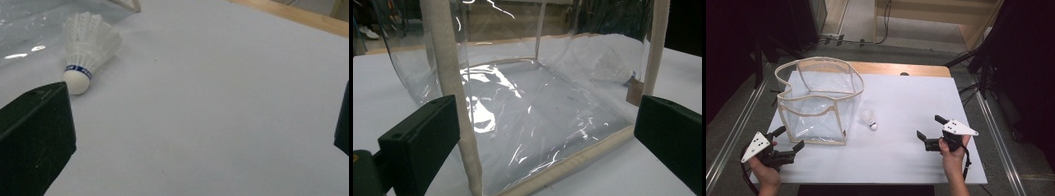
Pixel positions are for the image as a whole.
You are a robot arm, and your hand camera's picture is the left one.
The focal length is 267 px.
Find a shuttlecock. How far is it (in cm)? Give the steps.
Location: (85, 51)
Edges: (91, 79), (93, 14)
Apparent span = √((93 − 91)² + (79 − 14)²) = 65 px
Real span ≈ 6.7 cm
Depth = focal length × real span / apparent span = 267 × 6.7 / 65 = 27.5 cm
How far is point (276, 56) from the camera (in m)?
0.319
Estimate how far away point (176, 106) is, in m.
0.254
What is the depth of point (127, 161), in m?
0.207
